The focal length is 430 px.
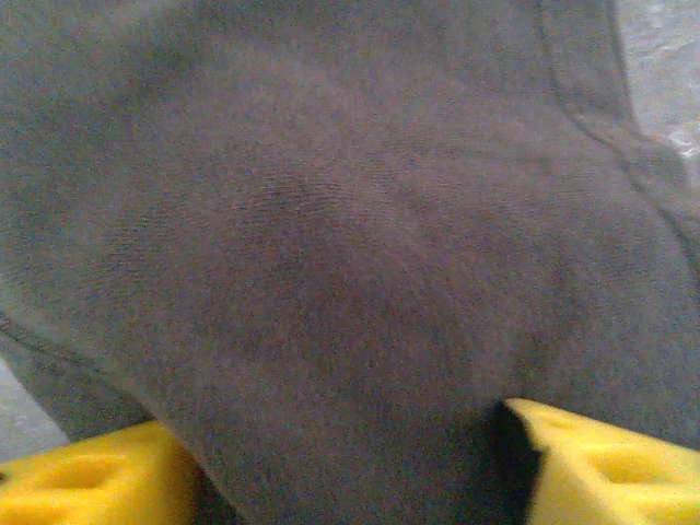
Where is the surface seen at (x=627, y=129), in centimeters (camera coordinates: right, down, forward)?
(8.2, -3.9, 12.4)

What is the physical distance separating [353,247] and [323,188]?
0.55 inches

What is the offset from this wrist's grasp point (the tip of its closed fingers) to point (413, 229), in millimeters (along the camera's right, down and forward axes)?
(14, -42, 3)

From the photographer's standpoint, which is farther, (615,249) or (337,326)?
(615,249)

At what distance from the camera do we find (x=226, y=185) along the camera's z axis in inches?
3.35

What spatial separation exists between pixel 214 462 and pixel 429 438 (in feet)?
0.14

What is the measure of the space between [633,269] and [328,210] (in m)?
0.08

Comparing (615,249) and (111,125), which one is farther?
(615,249)

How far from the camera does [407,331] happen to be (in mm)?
90

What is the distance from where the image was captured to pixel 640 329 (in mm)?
107

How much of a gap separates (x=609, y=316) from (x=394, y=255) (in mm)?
58

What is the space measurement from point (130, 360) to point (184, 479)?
0.088ft

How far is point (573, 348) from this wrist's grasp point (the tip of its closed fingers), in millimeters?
55

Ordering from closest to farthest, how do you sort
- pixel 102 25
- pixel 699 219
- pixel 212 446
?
1. pixel 212 446
2. pixel 102 25
3. pixel 699 219

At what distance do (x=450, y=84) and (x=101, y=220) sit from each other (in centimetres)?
9.2

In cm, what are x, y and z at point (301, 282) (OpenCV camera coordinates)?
(-0.9, 0.4, 8.6)

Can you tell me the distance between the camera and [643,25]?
12.6 centimetres

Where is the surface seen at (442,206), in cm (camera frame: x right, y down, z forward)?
(2.3, -1.3, 10.0)

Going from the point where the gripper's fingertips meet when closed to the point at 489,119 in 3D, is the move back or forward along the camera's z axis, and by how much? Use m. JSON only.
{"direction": "forward", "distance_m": 0.022}

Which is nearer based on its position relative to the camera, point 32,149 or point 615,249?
point 32,149

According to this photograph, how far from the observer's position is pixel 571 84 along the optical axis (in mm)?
123

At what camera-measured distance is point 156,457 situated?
0.07m

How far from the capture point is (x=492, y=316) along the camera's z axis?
9.6 centimetres

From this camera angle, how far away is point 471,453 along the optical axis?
90 millimetres

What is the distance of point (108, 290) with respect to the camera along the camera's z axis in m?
0.08

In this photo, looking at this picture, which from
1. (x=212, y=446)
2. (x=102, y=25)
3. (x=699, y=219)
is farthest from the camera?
(x=699, y=219)

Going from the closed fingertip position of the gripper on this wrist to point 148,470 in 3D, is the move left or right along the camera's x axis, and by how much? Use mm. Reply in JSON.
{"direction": "left", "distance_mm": 33}
